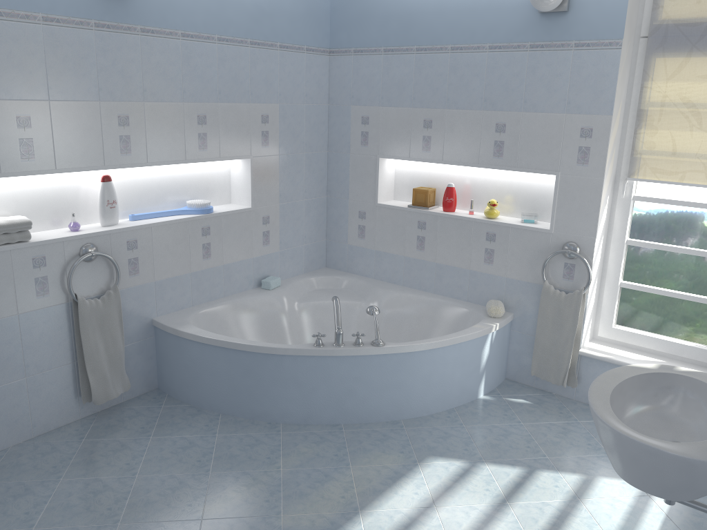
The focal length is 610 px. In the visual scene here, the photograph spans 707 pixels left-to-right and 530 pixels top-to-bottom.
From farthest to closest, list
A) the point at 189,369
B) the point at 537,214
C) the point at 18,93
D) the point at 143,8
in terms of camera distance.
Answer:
the point at 537,214 > the point at 189,369 > the point at 143,8 > the point at 18,93

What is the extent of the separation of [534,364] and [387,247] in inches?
50.4

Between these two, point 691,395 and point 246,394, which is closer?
point 691,395

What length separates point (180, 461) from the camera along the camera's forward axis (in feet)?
9.71

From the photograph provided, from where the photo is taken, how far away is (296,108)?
4168 mm

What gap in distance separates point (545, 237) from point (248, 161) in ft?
6.25

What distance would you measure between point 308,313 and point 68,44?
2.15 m

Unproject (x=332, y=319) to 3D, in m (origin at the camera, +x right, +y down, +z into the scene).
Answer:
(-0.15, 0.37, 4.22)

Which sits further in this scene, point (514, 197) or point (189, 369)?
point (514, 197)

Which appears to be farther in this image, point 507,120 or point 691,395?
point 507,120

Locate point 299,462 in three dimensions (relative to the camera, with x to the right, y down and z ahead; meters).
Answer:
(-0.26, 0.96, 2.98)

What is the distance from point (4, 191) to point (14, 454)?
50.4 inches

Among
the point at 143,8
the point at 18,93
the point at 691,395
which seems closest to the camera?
the point at 691,395

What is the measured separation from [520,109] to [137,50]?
2.13 meters

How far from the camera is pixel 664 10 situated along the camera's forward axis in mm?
3158

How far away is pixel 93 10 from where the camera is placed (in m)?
2.96

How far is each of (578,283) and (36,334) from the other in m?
2.93

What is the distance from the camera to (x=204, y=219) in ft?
12.2

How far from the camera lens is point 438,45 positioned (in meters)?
3.80

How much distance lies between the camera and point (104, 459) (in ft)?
9.70

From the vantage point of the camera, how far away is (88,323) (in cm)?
317

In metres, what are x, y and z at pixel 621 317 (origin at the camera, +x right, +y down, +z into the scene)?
(1.59, 0.31, 3.62)

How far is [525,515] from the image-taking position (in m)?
2.64
